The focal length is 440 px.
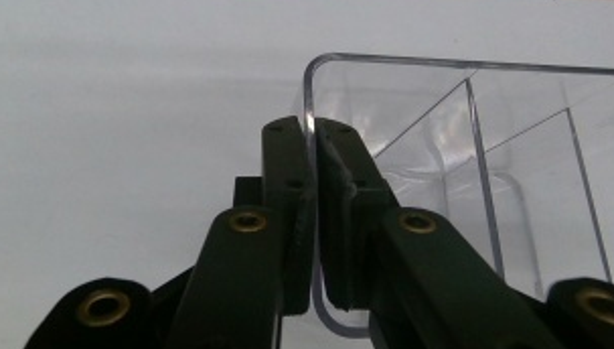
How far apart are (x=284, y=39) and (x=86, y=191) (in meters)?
0.120

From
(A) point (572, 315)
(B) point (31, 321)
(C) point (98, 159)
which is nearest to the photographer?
(A) point (572, 315)

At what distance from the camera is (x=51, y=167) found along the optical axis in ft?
0.590

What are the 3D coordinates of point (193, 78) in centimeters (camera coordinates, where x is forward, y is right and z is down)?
(20.5, -5.5, -4.6)

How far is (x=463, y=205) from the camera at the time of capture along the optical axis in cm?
21.0

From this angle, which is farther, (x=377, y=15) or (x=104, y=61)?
(x=377, y=15)

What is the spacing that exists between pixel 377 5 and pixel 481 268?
20.0cm

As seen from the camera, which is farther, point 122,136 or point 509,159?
point 509,159

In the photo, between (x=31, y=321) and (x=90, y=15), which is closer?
(x=31, y=321)

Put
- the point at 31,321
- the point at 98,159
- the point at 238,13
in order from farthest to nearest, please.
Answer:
the point at 238,13, the point at 98,159, the point at 31,321

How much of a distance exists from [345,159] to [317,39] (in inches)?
5.74

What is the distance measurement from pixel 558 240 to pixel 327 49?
143 mm

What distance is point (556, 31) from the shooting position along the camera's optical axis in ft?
0.835

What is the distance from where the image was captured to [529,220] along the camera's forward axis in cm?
21.5

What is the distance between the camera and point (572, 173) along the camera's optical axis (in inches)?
8.96

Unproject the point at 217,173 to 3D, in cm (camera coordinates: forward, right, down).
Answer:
(19.4, -4.0, -0.1)

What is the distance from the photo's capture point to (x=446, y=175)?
0.213 metres

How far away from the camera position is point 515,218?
215 mm

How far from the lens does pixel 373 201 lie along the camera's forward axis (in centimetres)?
8.5

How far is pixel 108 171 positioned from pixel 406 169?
0.134 m

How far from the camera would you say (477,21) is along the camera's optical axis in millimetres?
245

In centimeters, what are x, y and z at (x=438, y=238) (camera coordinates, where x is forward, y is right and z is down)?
(7.5, 2.1, 1.0)
